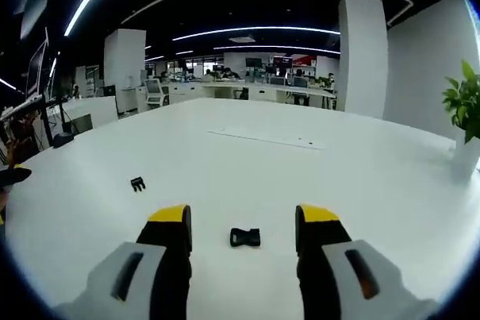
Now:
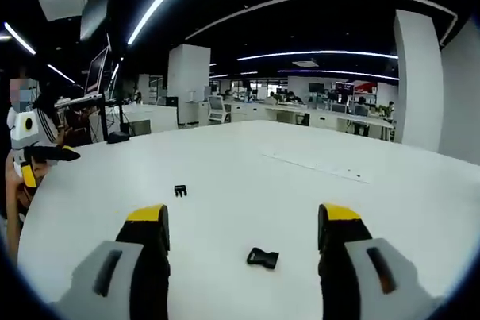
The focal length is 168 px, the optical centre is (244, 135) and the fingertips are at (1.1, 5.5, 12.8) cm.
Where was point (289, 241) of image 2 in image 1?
[264, 215]
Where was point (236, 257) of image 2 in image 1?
[218, 242]
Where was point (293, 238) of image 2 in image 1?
[268, 212]
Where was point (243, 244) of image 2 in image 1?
[219, 227]
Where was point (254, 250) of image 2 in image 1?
[233, 231]
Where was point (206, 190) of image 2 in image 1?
[164, 177]
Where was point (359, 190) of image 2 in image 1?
[314, 158]
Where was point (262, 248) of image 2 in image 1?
[240, 228]
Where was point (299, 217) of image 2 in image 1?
[265, 190]
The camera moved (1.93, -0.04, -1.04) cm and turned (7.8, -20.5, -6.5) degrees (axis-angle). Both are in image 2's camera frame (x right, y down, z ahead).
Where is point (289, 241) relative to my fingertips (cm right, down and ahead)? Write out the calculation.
Match in image 1: (264, 215)
Lens distortion: too large to triangulate
Depth by eye ≈ 17.2 cm
Right of the camera ≈ 5.5 cm
Down from the camera ≈ 13.2 cm
Offset = (right, down, depth) - fingertips = (5.5, 13.2, 17.2) - (1.1, 5.5, 12.8) = (4.4, 7.7, 4.4) cm
Would closing now pinch that exact spot? no
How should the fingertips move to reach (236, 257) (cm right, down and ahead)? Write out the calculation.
Match in image 1: (218, 242)
Lens distortion: too large to triangulate
Depth by eye ≈ 14.6 cm
Right of the camera ≈ -0.9 cm
Down from the camera ≈ 13.2 cm
Offset = (right, down, depth) - fingertips = (-0.9, 13.2, 14.6) - (1.1, 5.5, 12.8) = (-2.0, 7.7, 1.8) cm
Would closing now pinch that exact spot? no
